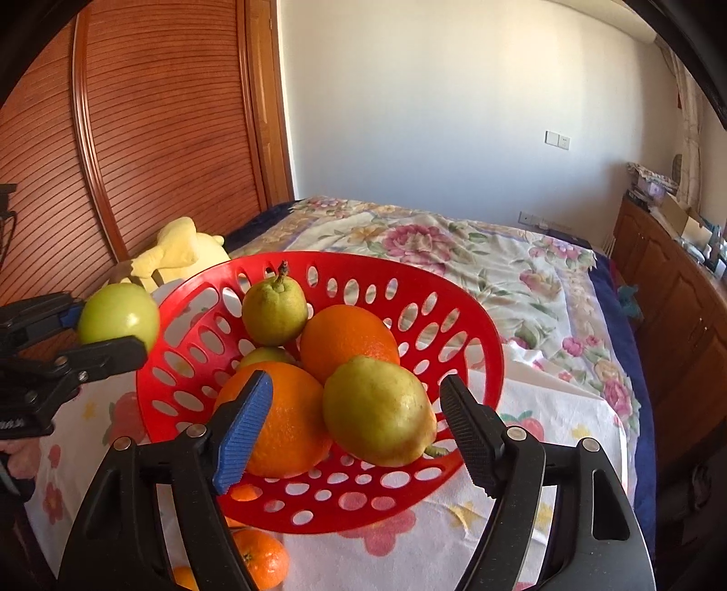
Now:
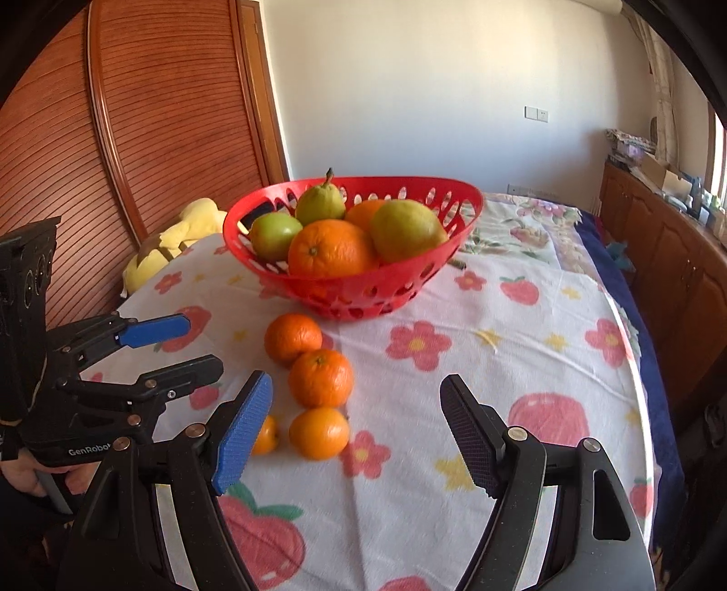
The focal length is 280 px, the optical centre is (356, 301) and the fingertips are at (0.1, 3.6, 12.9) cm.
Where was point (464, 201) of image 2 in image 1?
[473, 335]
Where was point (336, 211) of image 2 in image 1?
[292, 321]
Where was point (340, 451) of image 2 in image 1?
out of view
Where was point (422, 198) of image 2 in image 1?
[417, 304]
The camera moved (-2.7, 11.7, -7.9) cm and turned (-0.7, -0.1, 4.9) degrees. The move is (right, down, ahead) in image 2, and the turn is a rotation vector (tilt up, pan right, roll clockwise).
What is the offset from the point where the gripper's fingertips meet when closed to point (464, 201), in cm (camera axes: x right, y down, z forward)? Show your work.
Match in image 1: (473, 335)
Lens distortion: too large to triangulate
Depth by eye ≈ 25.5 cm
Right of the camera ≈ 10.9 cm
Down from the camera ≈ -10.1 cm
From the fingertips = (right, down, depth) - fingertips = (10.9, -10.1, 25.5) - (0.1, 3.6, 12.9) = (10.8, -13.7, 12.6) cm
Would the fingertips close on that exact spot? no
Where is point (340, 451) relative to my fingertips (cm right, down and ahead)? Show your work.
Match in image 1: out of view, so can't triangulate
Depth by eye ≈ 16.1 cm
Right of the camera ≈ -1.0 cm
Down from the camera ≈ 9.6 cm
From the fingertips = (right, down, depth) - fingertips = (-1.0, 9.6, 16.1) - (0.1, 3.6, 12.9) = (-1.1, 6.0, 3.2) cm
Would the fingertips close on that exact spot? no
